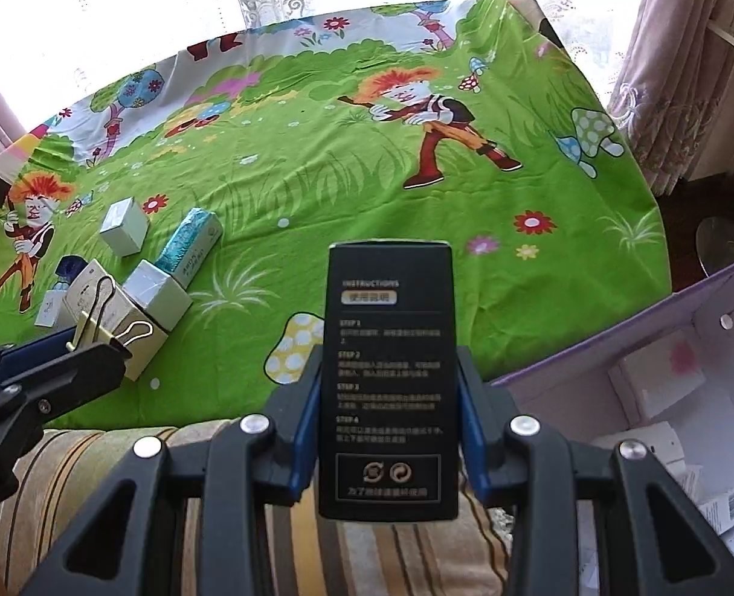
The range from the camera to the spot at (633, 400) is 10.2 in.
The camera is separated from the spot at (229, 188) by 14.2 in.
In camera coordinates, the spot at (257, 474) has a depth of 2.8 in.
